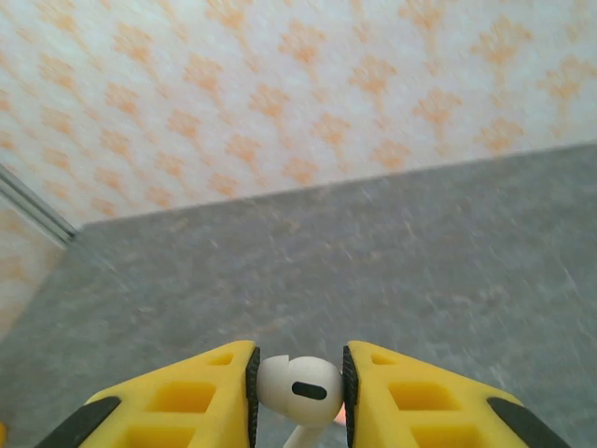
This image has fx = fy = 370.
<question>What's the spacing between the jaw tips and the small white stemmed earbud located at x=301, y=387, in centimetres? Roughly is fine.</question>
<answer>The distance from the fingertips to the small white stemmed earbud located at x=301, y=387 is 1 centimetre.</answer>
